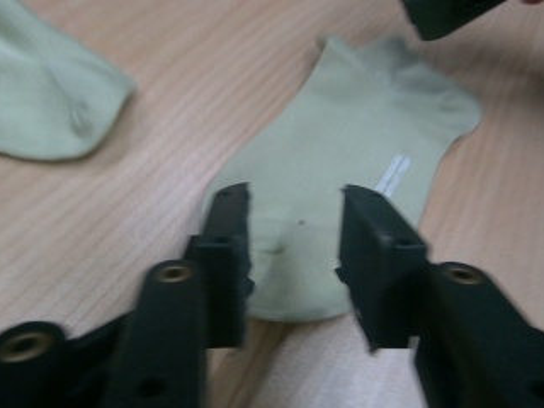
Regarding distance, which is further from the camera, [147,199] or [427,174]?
[427,174]

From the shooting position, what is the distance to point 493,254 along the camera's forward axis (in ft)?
0.512

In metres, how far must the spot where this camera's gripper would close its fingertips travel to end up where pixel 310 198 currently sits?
0.039

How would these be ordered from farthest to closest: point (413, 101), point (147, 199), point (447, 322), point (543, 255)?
point (413, 101)
point (543, 255)
point (147, 199)
point (447, 322)

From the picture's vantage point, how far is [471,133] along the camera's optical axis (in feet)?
0.654

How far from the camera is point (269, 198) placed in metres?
0.146

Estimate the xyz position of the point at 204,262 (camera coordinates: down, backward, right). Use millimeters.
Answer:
(12, -74, -14)

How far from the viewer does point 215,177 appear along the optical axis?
15.0 centimetres

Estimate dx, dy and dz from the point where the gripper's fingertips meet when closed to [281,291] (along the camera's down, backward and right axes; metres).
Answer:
(0.023, -0.012, -0.004)

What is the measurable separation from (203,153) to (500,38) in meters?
0.244

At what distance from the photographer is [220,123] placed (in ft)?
0.554

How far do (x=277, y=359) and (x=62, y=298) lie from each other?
71mm

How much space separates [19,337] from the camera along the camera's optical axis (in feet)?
0.181

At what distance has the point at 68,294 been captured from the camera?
0.378ft

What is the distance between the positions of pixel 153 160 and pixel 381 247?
0.106m

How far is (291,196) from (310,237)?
19 mm

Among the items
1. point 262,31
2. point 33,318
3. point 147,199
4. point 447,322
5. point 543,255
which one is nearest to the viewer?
point 447,322

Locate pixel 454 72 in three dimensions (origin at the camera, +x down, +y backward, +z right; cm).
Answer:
(-8.2, -23.0, 11.3)

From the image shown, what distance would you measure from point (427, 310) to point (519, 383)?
0.079ft

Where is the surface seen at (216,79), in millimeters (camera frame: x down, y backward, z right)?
(-63, -185, -28)

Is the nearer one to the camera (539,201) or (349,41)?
(539,201)

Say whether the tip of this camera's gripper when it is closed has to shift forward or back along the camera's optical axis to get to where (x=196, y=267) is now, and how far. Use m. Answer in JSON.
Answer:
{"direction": "back", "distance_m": 0.042}

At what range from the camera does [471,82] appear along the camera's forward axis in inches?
8.95

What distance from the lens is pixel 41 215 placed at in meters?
0.128

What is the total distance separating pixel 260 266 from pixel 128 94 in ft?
0.304

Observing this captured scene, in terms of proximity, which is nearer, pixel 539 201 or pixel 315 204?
pixel 315 204

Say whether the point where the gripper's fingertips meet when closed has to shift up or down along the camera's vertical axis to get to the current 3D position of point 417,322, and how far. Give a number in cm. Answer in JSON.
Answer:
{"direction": "down", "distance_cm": 1.8}
